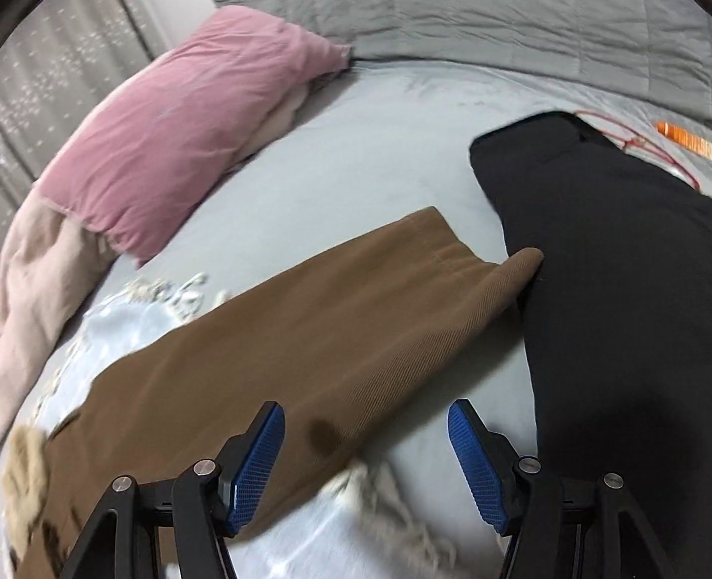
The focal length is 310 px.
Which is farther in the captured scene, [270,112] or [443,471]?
[270,112]

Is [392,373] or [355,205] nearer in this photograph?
[392,373]

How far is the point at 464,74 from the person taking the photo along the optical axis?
47.0 cm

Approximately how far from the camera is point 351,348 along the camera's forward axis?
17.8 cm

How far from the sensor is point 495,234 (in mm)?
216

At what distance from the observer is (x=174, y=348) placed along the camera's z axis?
203mm

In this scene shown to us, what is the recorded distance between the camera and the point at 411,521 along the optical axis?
118 mm

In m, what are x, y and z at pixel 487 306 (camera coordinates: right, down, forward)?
(0.067, 0.008, 0.147)

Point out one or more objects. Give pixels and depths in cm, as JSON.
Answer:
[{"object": "bed", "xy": [346, 174], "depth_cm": 32.7}]

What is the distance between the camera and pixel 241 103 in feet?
1.47

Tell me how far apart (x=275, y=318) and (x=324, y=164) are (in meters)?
0.23

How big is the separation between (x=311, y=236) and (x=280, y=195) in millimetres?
105

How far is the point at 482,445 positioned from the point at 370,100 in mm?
551

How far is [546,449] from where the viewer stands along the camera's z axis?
10.7 centimetres

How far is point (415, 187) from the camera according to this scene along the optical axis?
0.899ft

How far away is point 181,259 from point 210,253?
0.06 meters

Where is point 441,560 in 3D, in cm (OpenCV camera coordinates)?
(4.1, 13.0, 10.0)
